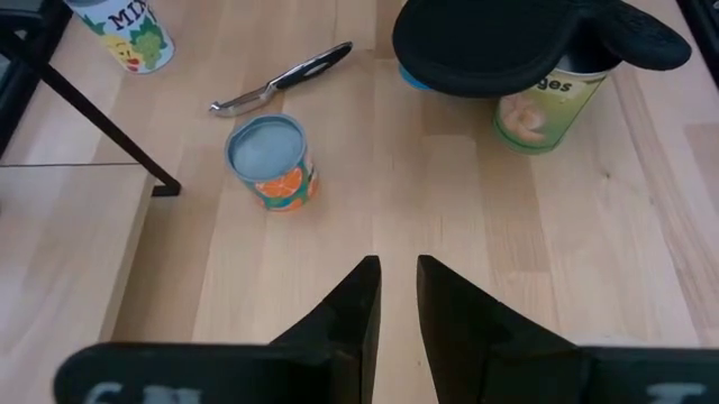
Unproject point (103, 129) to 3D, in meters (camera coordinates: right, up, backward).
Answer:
(-0.177, 0.052, -0.246)

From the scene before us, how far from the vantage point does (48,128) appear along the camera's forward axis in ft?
1.245

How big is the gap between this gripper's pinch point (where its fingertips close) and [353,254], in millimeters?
195

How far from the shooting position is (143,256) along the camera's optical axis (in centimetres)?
31.3

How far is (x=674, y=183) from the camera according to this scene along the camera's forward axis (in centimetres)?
30.9

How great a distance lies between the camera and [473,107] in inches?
13.98

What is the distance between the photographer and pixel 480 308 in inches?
2.82

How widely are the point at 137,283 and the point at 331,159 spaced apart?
7.77 inches

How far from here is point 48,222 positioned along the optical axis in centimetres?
28.1

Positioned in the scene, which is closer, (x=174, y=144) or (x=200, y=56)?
(x=174, y=144)

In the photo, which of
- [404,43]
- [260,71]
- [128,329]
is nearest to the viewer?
[404,43]

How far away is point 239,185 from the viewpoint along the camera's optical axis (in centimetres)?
33.6

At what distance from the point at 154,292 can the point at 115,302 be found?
0.139ft

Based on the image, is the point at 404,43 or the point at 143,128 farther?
the point at 143,128

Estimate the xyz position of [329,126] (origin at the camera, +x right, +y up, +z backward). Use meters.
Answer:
(-0.033, 0.078, -0.358)

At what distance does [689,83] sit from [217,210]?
18.37 inches

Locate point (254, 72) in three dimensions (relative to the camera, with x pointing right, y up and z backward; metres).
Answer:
(-0.118, 0.145, -0.393)

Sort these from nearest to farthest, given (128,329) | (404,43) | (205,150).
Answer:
(404,43) < (128,329) < (205,150)

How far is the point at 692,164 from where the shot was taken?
12.43 inches

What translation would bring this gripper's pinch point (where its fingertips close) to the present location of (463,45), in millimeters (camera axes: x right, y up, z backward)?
(54, 122, -122)

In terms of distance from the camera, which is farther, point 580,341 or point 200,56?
point 200,56

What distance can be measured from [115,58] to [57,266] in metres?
0.247

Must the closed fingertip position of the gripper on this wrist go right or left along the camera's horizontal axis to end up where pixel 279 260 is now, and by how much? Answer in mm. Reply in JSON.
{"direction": "left", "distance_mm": 80}

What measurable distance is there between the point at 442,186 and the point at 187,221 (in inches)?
9.03

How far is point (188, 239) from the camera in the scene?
1.041ft

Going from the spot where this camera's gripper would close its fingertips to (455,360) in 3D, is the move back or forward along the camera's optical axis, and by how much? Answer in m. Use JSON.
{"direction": "back", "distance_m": 0.037}

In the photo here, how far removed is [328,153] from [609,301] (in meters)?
0.261
